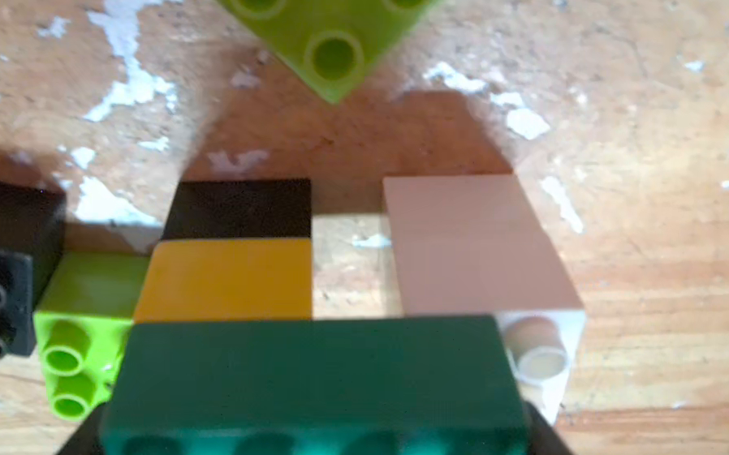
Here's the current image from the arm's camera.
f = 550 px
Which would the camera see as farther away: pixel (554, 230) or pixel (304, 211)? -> Pixel (554, 230)
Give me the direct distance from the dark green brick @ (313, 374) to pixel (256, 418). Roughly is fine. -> Approx. 10 mm
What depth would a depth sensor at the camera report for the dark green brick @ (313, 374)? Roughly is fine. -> Approx. 88 mm
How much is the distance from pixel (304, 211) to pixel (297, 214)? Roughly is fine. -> Approx. 2 mm
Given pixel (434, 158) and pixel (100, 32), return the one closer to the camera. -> Pixel (100, 32)
